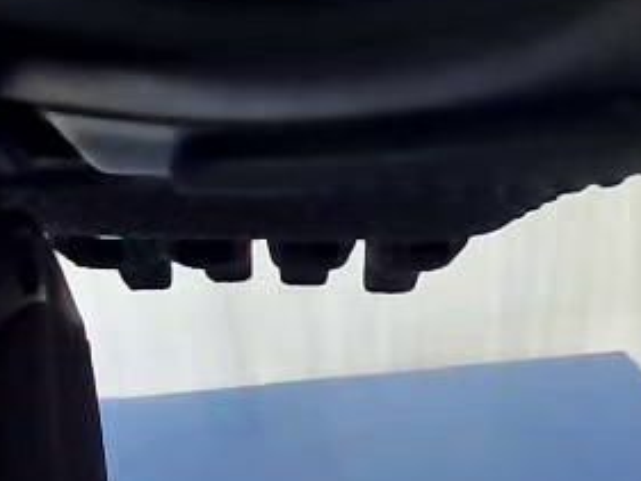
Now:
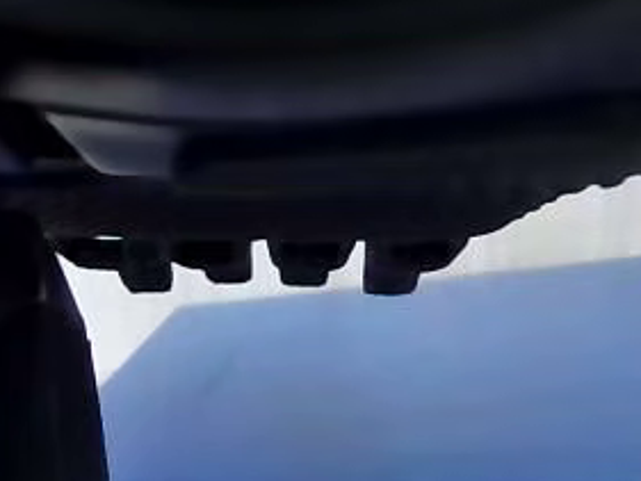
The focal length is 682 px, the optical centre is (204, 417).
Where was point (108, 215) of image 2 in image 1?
on the gripper
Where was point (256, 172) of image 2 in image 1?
on the gripper
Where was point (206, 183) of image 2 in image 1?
on the gripper
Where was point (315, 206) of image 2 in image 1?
on the gripper
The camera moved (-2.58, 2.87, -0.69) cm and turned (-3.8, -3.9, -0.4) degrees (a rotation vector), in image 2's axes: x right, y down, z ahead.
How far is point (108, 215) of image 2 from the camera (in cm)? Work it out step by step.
Match in image 1: it moves with the camera, so can't triangulate
Depth ≈ 6.8 cm
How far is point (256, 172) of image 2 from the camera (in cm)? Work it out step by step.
Match in image 1: it moves with the camera, so can't triangulate
Depth ≈ 5.9 cm
